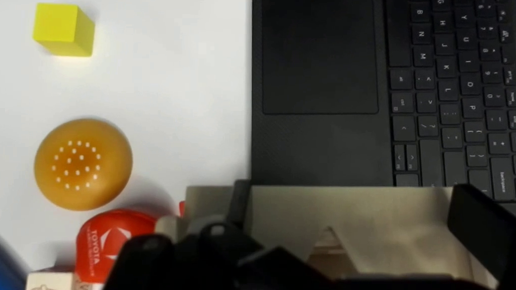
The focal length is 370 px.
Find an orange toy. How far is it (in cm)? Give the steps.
Location: (83, 157)
Edges: (83, 119), (83, 210)
Size in pixels = 210 - 119 = 91 px
True size ≈ 6.8 cm
Distance from the camera = focal length * true size / size in pixels = 370 * 6.8 / 91 = 27.6 cm
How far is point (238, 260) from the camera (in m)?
0.097
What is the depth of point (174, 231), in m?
0.147
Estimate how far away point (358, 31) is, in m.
0.303
